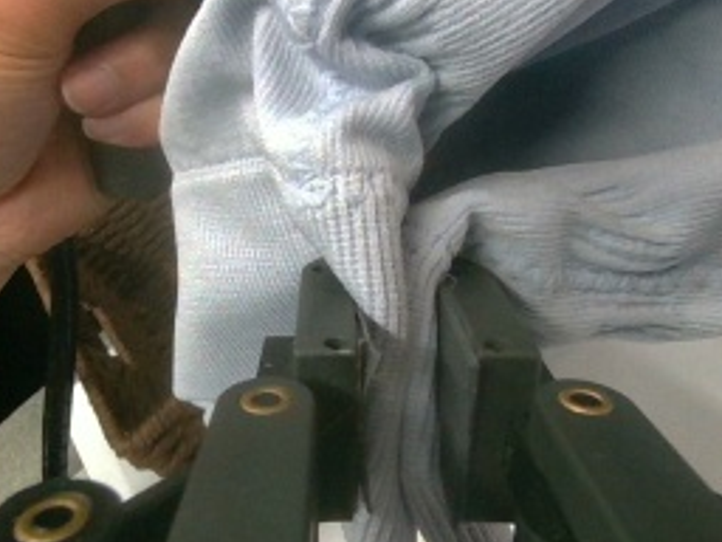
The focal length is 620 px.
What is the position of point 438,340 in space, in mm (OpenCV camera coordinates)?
(11, 10, 90)

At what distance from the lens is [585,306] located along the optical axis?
0.341 feet

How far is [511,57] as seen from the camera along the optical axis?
0.088 meters

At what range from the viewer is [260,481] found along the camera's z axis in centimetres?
5.7

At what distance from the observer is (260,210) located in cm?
10.2

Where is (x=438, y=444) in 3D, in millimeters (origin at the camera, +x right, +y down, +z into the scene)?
(11, 25, 91)

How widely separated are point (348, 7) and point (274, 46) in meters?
0.013

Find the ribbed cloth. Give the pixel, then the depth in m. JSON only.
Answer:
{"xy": [325, 119], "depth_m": 0.086}

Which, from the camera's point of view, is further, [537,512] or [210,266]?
[210,266]

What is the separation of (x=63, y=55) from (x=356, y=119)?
0.101 meters

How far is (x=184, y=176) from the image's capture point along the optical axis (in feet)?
0.351

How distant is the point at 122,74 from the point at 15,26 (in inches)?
1.01

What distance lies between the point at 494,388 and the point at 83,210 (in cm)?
14.6

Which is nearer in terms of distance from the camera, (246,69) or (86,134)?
(246,69)

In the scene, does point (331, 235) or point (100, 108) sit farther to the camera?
point (100, 108)

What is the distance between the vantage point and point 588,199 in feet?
0.320

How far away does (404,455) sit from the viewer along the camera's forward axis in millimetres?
90

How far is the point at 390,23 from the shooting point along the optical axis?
84mm
